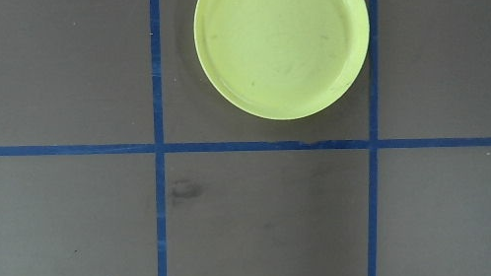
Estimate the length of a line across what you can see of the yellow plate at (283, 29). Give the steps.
Physical span ≈ 18.5 cm
Edges: (194, 31), (369, 31)
Span in the image = 369 − 194 = 175 px
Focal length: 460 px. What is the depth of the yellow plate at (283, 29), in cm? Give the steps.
Distance = focal length × physical span / span in the image = 460 × 18.5 / 175 = 48.6 cm
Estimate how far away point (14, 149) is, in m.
0.480
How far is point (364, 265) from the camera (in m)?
0.523
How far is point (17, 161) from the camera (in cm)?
48.1
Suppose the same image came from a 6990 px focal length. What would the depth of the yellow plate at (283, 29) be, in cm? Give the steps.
Distance = focal length × physical span / span in the image = 6990 × 18.5 / 175 = 738.9 cm
